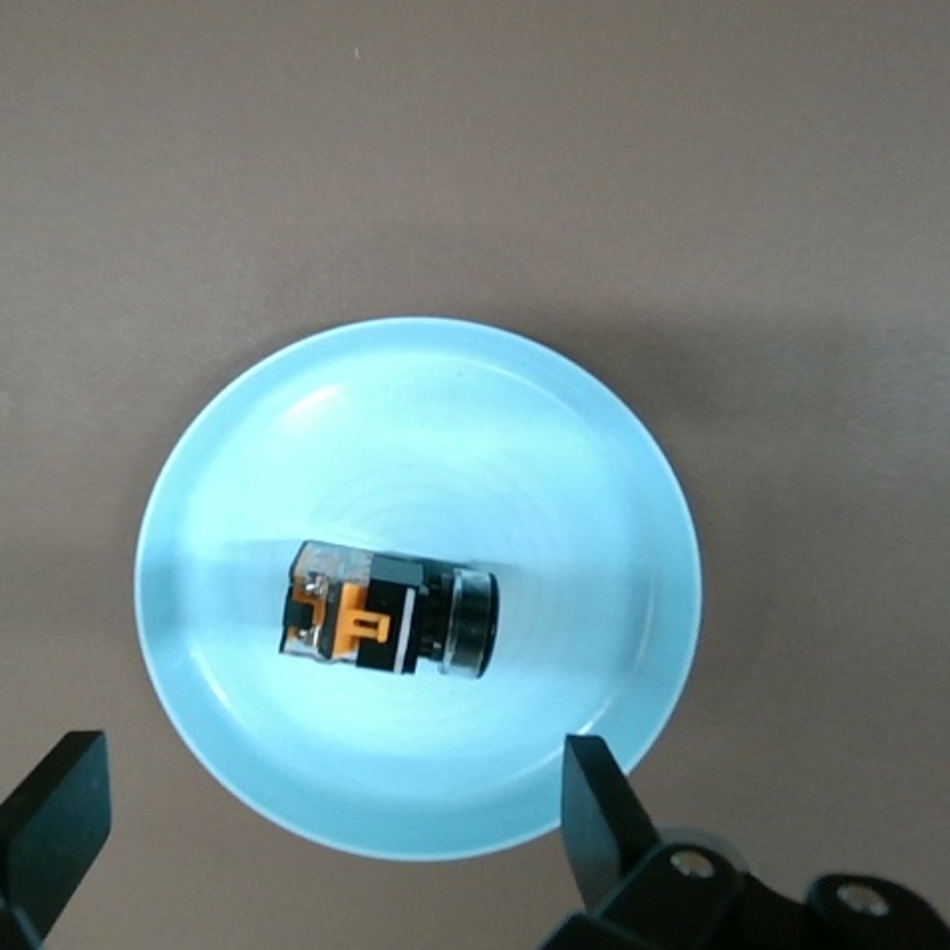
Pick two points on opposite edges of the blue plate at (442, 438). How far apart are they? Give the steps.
Real size ≈ 18.4 cm
Opposite edges: (196, 756), (634, 419)
Apparent size = √((634 - 196)² + (756 - 419)²) = 553 px
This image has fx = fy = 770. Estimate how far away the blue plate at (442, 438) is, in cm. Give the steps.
Depth = focal length · real size / apparent size = 770 · 18.4 / 553 = 25.6 cm
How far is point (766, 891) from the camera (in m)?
0.107
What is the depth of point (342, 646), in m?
0.236
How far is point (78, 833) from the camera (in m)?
0.136
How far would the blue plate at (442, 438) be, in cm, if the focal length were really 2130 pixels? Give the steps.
Depth = focal length · real size / apparent size = 2130 · 18.4 / 553 = 70.9 cm
